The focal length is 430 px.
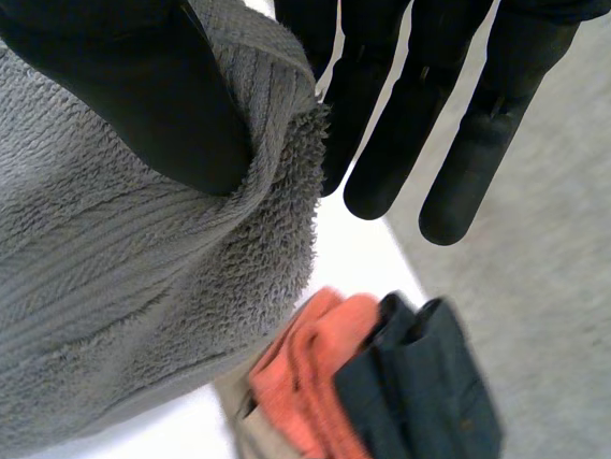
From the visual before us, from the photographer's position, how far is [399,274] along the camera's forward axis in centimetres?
70.5

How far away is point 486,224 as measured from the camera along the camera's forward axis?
2.149 ft

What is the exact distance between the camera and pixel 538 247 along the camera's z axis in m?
0.621

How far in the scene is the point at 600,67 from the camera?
53.2 centimetres

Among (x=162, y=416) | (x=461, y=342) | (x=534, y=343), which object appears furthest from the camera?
(x=534, y=343)

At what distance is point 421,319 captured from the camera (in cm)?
39.7

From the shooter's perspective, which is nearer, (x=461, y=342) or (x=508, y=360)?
(x=461, y=342)

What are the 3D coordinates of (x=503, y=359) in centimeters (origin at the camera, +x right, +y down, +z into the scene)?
(32.8, 21.5, 69.0)

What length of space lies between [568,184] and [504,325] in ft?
0.795

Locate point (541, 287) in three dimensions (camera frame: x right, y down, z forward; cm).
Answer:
(35.9, 8.8, 63.2)

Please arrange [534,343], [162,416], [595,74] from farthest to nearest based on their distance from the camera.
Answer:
[534,343] → [595,74] → [162,416]

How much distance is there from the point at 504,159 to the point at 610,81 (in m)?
0.158

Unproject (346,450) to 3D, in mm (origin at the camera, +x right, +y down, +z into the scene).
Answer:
(30, 163, 309)

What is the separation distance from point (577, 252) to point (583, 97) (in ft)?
0.701

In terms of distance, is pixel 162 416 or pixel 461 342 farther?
pixel 461 342

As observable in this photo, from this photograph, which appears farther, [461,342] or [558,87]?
[558,87]

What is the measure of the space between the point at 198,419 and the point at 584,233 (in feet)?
1.831

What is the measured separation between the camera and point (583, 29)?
533mm

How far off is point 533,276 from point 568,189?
14.0 centimetres

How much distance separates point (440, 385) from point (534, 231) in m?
0.404

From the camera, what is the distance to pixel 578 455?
2.151ft

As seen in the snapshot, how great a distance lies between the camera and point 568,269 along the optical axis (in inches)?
23.84

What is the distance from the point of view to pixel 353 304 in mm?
440
